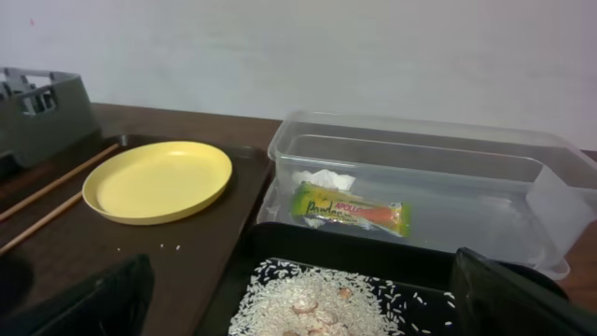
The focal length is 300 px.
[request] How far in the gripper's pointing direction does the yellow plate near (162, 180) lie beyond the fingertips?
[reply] roughly 301 millimeters
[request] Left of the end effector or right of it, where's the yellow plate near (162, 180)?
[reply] left
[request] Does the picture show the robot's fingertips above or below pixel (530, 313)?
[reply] above
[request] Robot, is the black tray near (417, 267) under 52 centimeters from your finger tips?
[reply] yes
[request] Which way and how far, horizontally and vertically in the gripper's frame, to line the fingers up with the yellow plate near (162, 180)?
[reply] left: 187 millimeters / down: 121 millimeters
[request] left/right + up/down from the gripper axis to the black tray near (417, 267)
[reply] right: 111 millimeters / down: 127 millimeters
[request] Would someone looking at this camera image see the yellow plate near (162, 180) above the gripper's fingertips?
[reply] yes
